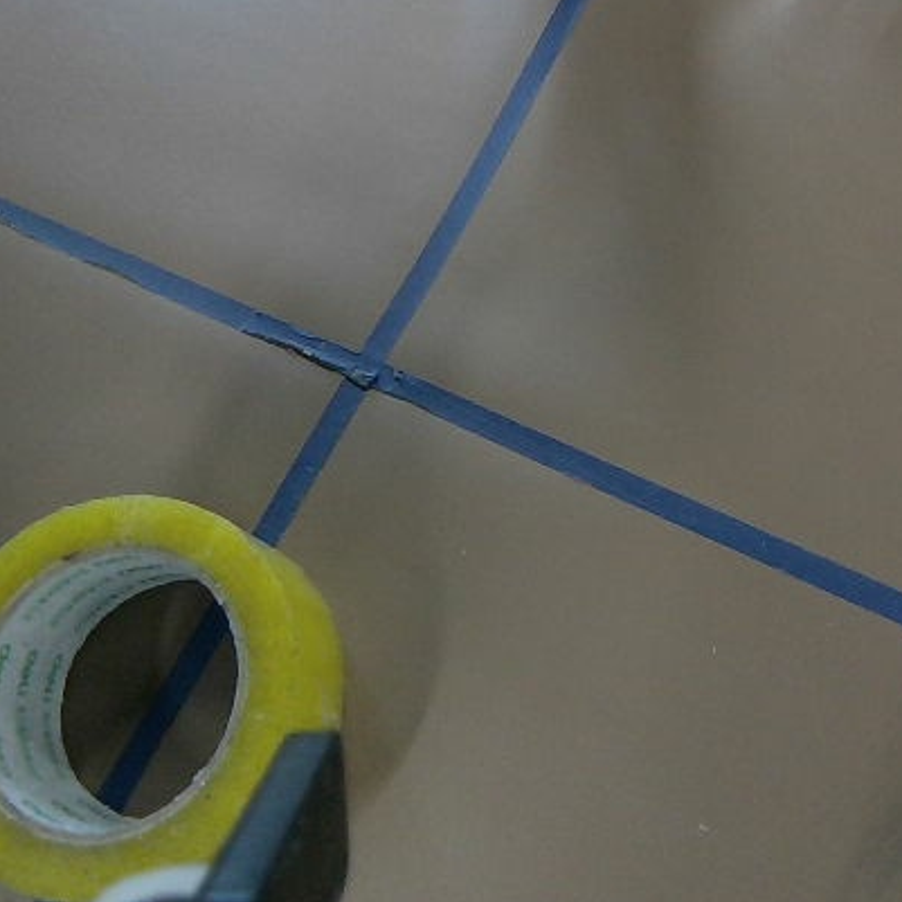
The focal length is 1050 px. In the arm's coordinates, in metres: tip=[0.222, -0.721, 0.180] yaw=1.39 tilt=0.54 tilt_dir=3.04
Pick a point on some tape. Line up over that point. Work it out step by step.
Tape: at (5, 792)
Spot straight below the gripper: (653, 802)
Gap right in the picture ≈ -0.183 m
Gap up in the picture ≈ 0.003 m
Picture right, in the arm's axes = (cos(yaw), sin(yaw)) = (cos(1.39), sin(1.39)) = (0.180, 0.984)
Picture up, in the arm's axes = (-sin(yaw), cos(yaw)) = (-0.984, 0.180)
Move = gap right · picture right + gap up · picture up = -0.183 · (0.180, 0.984) + 0.003 · (-0.984, 0.180) = (-0.036, -0.180) m
Target = tip + move = (0.222, -0.721) + (-0.036, -0.180) = (0.186, -0.901) m
Distance to move = √((-0.036)² + (-0.180)²) = 0.184 m
Lined up before the move (within 0.02 m)? 0.184 ≥ 0.02, so no
